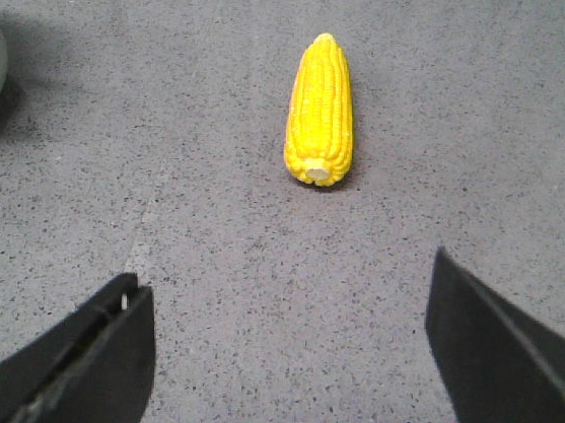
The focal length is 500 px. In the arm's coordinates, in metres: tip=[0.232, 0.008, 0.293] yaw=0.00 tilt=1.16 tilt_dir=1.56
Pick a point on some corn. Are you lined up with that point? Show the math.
Corn: pixel (320, 112)
Going straight down, the gripper lands: below the image
Gap right in the image ≈ 0.030 m
Gap up in the image ≈ 0.238 m
Image right, in the arm's axes = (cos(yaw), sin(yaw)) = (cos(0.00), sin(0.00)) = (1.000, 0.000)
Image up, in the arm's axes = (-sin(yaw), cos(yaw)) = (0.000, 1.000)
Move = gap right × image right + gap up × image up = 0.030 × (1.000, 0.000) + 0.238 × (0.000, 1.000) = (0.030, 0.238) m
Goal = tip + move = (0.232, 0.008) + (0.030, 0.238) = (0.262, 0.246) m
Length of the move = √(0.030² + 0.238²) = 0.240 m
Lined up (within 0.02 m)? 0.240 ≥ 0.02, so no
